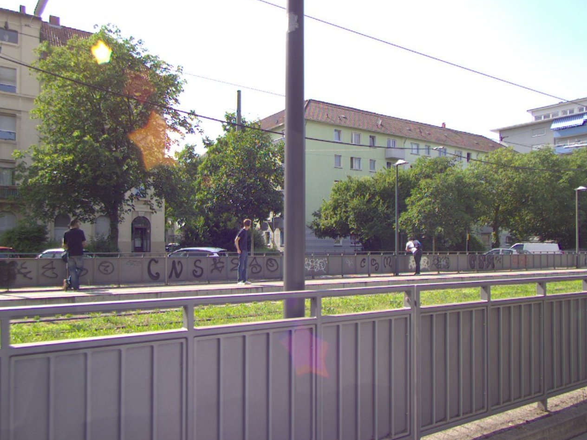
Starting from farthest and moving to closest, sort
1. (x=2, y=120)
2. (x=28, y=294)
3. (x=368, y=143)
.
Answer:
(x=368, y=143) > (x=2, y=120) > (x=28, y=294)

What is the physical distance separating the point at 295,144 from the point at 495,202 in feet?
160

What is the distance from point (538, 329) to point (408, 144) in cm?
5879

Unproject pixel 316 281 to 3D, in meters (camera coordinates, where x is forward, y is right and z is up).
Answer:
(13.93, 0.68, -1.80)

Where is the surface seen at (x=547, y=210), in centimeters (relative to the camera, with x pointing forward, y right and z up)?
(4823, 2503, 80)

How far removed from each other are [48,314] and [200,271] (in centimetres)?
578

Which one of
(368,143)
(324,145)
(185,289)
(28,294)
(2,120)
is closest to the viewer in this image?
(28,294)

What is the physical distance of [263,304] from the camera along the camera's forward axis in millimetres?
10773

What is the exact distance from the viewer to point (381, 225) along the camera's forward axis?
124 feet

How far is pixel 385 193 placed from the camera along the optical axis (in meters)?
39.4

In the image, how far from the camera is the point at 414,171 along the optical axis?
133 feet

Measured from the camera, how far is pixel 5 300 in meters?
8.94

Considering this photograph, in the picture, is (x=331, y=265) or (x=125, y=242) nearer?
(x=331, y=265)

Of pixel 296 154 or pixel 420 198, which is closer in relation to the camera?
pixel 296 154

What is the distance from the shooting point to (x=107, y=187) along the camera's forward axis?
2394cm

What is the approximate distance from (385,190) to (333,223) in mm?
5020

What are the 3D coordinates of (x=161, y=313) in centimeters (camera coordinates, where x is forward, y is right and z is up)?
(901, -267, -183)

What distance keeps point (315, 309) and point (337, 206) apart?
97.0 feet

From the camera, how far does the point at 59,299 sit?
9578 millimetres

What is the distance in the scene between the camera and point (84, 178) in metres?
24.0

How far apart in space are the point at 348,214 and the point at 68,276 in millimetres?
29348

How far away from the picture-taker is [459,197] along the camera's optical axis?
39435mm
